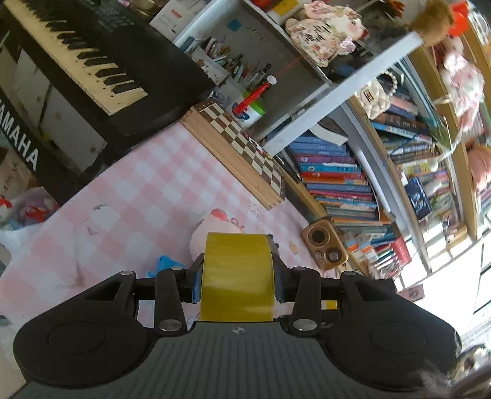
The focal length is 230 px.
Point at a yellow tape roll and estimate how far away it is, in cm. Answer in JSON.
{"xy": [237, 283], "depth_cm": 10.9}
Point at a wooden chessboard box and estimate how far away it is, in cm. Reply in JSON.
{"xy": [215, 129], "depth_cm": 44.8}
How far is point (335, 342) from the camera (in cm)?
5.0
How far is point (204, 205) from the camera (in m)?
0.369
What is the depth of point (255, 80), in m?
0.661
